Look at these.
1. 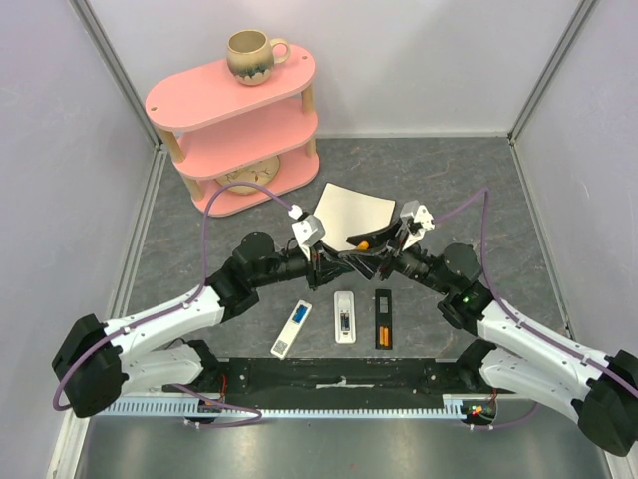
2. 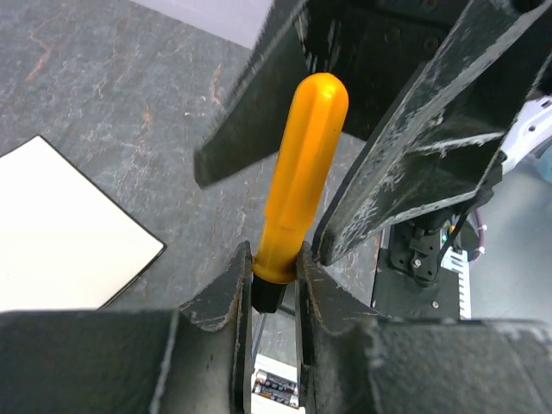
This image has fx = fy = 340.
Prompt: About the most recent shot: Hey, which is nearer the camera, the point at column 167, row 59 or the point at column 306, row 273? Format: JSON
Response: {"value": "point at column 306, row 273"}

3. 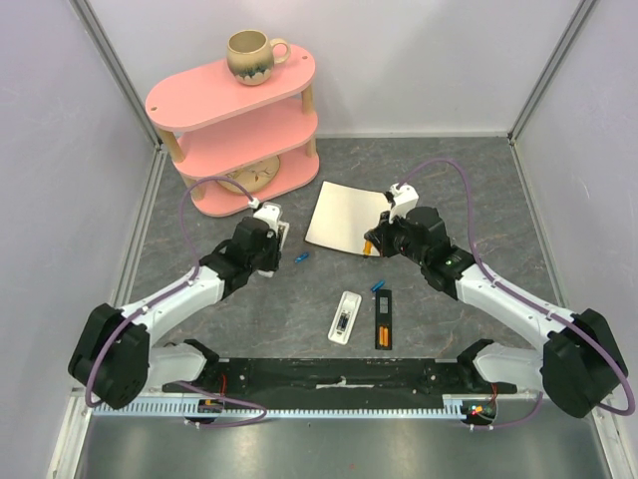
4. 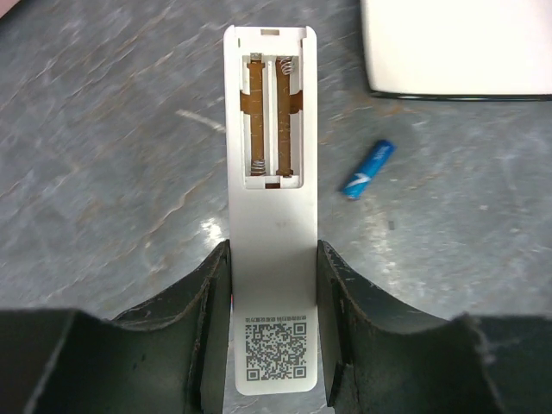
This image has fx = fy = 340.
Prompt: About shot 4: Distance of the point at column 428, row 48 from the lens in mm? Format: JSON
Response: {"value_mm": 199}

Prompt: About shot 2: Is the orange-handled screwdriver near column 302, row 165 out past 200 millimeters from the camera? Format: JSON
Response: {"value": false}

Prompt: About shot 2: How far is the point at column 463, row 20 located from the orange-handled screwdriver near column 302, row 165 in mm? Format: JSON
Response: {"value_mm": 59}

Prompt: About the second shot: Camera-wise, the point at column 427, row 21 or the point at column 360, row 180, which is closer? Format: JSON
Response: {"value": "point at column 360, row 180"}

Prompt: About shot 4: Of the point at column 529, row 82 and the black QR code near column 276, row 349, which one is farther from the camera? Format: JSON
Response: {"value": "point at column 529, row 82"}

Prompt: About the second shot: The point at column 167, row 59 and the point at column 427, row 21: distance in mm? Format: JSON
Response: {"value_mm": 539}

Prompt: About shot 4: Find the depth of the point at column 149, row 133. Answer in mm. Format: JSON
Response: {"value_mm": 212}

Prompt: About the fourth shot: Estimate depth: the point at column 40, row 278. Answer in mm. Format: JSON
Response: {"value_mm": 214}

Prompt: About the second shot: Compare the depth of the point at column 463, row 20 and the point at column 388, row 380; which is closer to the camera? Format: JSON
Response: {"value": "point at column 388, row 380"}

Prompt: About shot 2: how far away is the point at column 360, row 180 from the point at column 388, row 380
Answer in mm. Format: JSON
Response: {"value_mm": 62}

